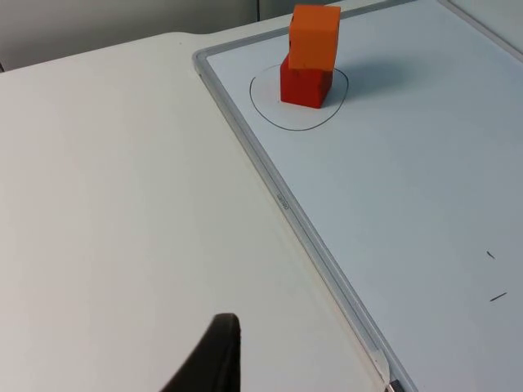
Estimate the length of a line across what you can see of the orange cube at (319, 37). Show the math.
True span ≈ 5.1 cm
Opposite edges: (290, 36), (338, 39)
Apparent span = √((338 − 290)² + (39 − 36)²) = 48 px
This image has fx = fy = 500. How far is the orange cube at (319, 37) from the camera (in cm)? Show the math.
Distance = focal length × true span ÷ apparent span = 500 × 5.1 ÷ 48 = 53.1 cm
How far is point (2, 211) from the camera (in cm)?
51.6
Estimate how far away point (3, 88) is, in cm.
65.9
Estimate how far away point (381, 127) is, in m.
0.574
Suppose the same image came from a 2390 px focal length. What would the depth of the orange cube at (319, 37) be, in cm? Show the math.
Distance = focal length × true span ÷ apparent span = 2390 × 5.1 ÷ 48 = 253.9 cm
